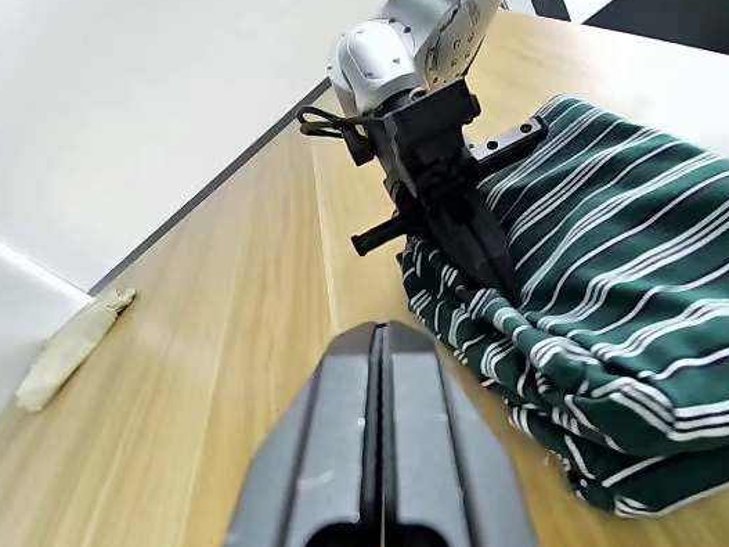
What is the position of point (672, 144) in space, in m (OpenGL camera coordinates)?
(0.159, 0.066, -0.215)

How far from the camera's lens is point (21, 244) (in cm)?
88.9

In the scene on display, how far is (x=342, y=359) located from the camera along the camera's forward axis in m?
0.077

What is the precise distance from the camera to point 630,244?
0.198 metres

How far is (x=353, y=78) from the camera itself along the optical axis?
10.05 inches

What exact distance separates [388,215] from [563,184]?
6.03 inches

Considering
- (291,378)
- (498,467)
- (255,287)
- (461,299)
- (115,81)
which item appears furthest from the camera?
(115,81)

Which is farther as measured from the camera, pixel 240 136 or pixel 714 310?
pixel 240 136

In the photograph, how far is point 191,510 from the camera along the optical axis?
281 mm

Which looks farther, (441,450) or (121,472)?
(121,472)

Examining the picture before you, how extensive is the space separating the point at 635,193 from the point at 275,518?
23.0 centimetres

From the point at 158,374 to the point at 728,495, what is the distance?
468mm

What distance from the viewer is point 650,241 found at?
193 millimetres

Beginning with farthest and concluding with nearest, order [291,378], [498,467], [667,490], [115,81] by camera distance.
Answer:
[115,81]
[291,378]
[667,490]
[498,467]

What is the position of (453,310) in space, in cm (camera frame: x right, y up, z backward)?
(5.1, -2.2, -23.9)

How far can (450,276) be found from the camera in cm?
24.5

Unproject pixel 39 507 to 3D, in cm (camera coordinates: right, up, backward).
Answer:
(-33.2, -23.9, -42.6)

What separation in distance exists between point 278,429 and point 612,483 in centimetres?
13.9

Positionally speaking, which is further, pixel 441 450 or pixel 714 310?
pixel 714 310

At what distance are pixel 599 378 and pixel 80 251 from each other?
103.4 cm

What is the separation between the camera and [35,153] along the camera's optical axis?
0.798m

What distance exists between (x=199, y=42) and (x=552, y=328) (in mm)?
794

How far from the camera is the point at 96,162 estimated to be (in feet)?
2.714
